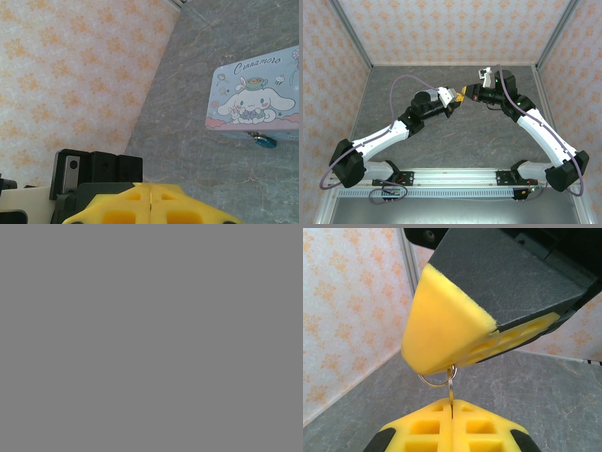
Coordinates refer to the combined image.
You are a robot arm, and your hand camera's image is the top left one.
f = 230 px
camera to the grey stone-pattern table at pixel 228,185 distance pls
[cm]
42.7 cm
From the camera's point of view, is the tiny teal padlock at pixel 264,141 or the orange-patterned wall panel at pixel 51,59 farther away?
the orange-patterned wall panel
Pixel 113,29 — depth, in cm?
73.5 cm
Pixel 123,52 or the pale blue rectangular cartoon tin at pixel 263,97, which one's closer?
the pale blue rectangular cartoon tin at pixel 263,97
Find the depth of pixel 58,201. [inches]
5.8 in
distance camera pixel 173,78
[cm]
68.8 cm
